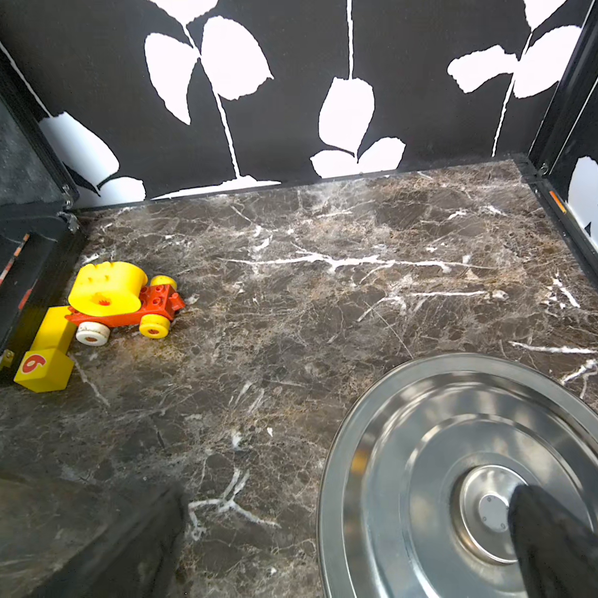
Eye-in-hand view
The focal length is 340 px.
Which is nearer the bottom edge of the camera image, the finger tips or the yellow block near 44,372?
the finger tips
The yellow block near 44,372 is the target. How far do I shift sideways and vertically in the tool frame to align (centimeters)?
left: 28.1 centimetres, down: 10.2 centimetres
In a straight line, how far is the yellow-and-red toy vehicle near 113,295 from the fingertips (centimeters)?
32.1 centimetres
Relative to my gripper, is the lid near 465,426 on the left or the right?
right
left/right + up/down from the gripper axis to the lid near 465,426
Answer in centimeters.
right: 10.2 centimetres, down: 12.2 centimetres
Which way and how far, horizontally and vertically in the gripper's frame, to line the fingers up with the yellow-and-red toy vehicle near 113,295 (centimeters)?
left: 22.2 centimetres, down: 4.6 centimetres
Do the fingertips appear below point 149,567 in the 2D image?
no
